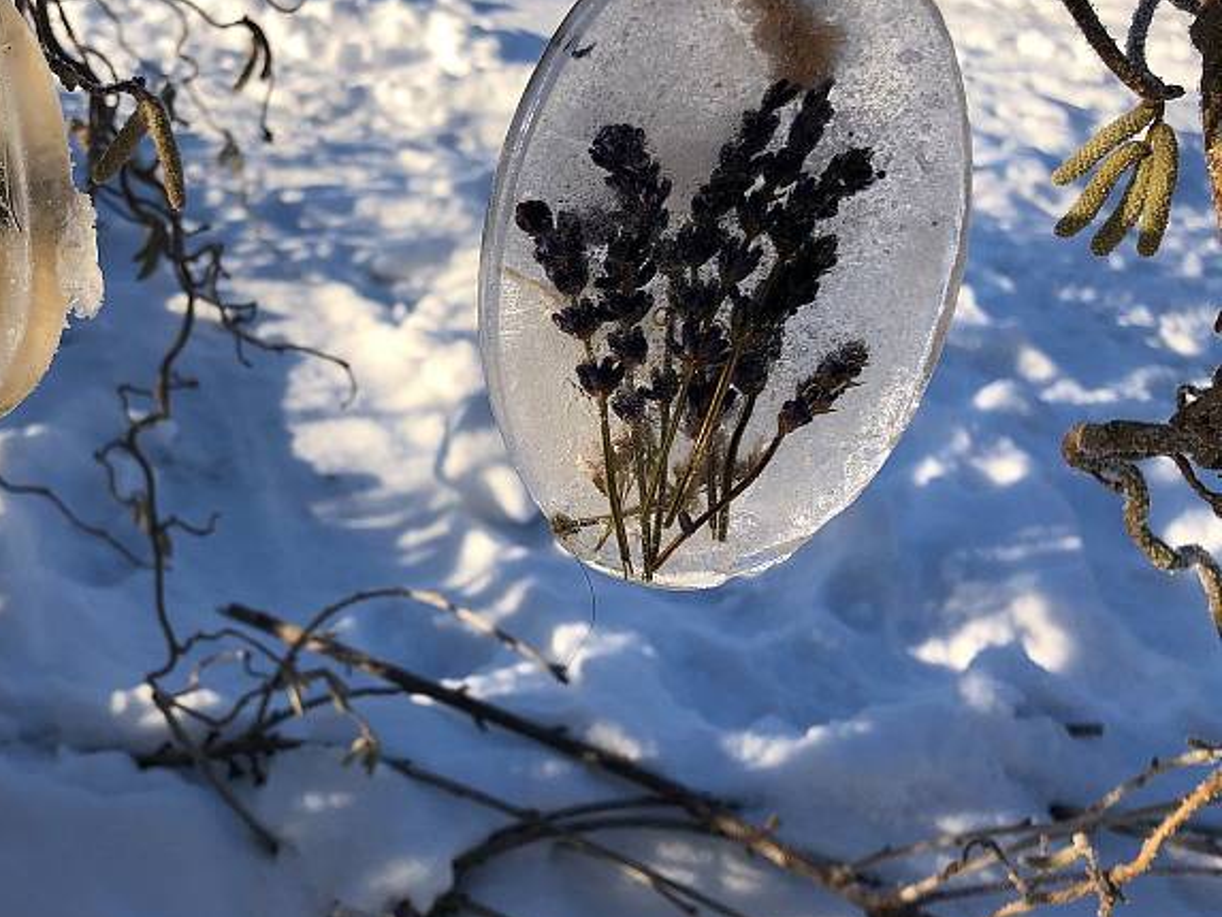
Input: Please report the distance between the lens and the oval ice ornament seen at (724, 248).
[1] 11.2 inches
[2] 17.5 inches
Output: 2
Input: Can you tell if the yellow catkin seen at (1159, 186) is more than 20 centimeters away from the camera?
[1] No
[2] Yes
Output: 2
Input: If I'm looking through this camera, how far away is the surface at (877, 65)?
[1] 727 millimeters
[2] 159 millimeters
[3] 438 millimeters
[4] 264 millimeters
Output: 3
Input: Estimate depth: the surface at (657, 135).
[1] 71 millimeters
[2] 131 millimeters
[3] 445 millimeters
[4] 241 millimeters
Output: 3
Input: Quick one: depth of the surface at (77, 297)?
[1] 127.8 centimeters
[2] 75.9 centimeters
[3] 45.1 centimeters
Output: 3
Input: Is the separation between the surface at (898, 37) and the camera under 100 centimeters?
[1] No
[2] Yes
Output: 2
